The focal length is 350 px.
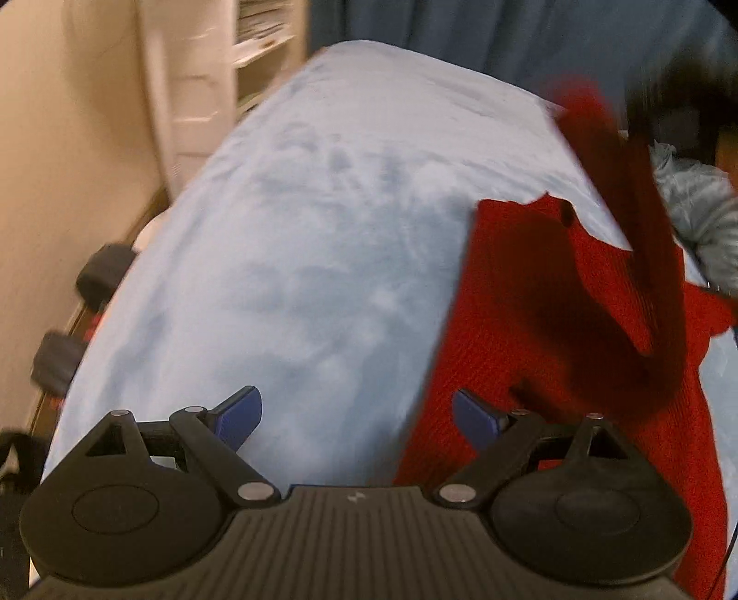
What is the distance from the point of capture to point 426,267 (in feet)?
1.028

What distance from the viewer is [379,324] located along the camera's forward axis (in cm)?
26.4

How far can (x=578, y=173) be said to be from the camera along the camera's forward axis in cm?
57.9

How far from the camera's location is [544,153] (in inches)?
23.27

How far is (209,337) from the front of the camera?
23.1 cm

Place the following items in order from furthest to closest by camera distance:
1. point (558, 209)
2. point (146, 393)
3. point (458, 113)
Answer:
point (458, 113) > point (558, 209) > point (146, 393)

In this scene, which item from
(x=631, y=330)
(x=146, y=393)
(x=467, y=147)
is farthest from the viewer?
(x=467, y=147)

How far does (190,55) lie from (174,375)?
79.0cm

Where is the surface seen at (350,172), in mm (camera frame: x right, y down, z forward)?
(-9, -161, 386)

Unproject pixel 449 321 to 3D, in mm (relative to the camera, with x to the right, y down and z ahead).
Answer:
(75, 10, 274)

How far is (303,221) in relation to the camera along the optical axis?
319 millimetres

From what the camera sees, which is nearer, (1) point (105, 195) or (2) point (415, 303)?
(2) point (415, 303)

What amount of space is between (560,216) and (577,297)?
0.146m

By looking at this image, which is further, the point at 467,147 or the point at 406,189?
the point at 467,147

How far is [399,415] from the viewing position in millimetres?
222

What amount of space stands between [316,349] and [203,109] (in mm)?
797

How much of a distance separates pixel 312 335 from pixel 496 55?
3.980 ft

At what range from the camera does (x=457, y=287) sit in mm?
302

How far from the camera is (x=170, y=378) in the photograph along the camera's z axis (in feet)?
0.680

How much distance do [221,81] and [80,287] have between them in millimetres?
584

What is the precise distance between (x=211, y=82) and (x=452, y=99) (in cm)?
57.8

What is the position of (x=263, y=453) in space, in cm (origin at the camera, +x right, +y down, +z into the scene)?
(-5.8, 8.8, 19.1)

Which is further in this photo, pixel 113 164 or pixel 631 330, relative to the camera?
pixel 113 164
